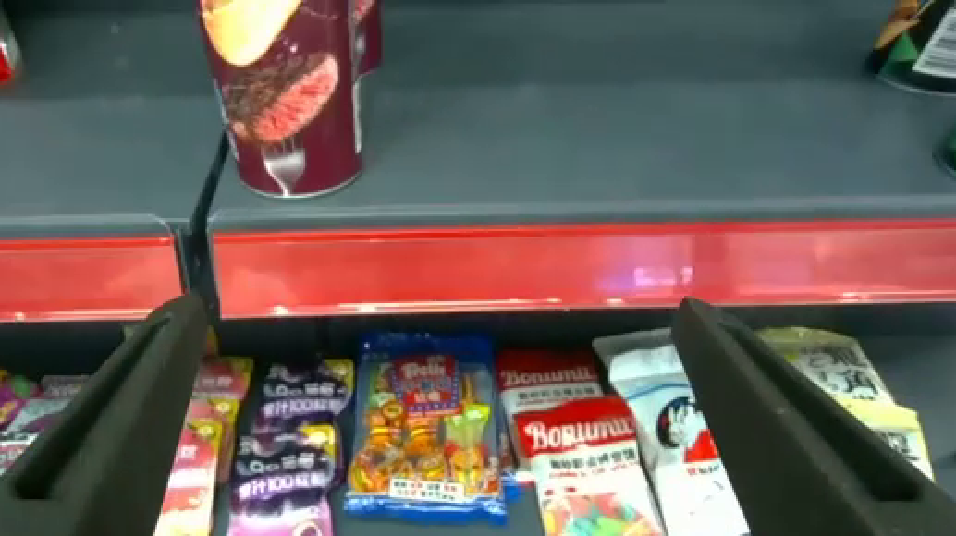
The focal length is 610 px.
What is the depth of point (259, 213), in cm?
28.3
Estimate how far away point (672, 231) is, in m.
0.276
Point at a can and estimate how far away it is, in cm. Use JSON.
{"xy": [278, 39], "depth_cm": 24.2}
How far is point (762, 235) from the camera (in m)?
0.277
